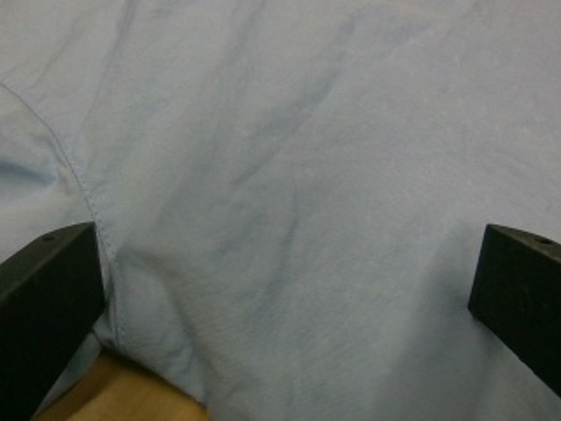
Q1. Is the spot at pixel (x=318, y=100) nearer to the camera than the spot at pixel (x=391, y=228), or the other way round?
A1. spot at pixel (x=391, y=228)

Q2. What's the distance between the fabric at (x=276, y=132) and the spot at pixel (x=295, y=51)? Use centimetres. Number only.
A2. 4.1

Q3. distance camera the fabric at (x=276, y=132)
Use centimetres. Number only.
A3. 14.1

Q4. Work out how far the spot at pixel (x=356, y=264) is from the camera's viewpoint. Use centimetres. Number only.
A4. 11.5

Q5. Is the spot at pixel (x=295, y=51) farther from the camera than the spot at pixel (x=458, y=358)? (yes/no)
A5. yes

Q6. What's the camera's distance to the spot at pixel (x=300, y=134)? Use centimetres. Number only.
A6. 14.5

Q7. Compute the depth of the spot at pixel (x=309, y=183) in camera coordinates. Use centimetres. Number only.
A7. 13.2

